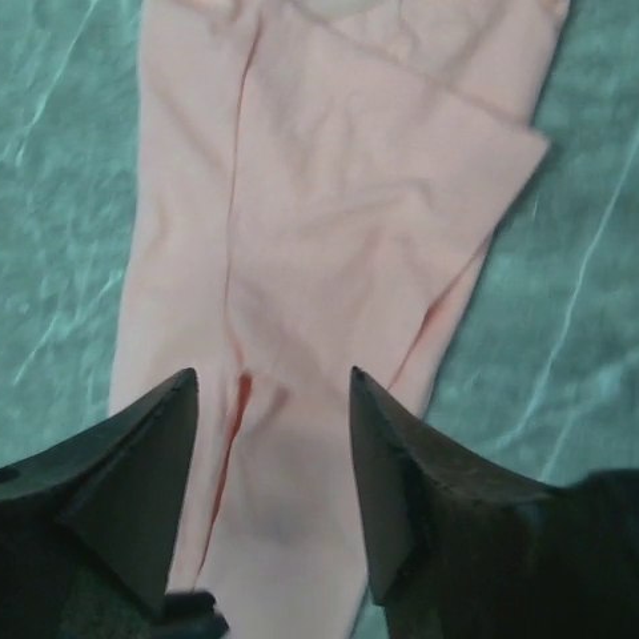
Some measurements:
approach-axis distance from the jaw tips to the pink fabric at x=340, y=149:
18.5 cm
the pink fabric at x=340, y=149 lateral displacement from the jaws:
Right: 3.3 cm
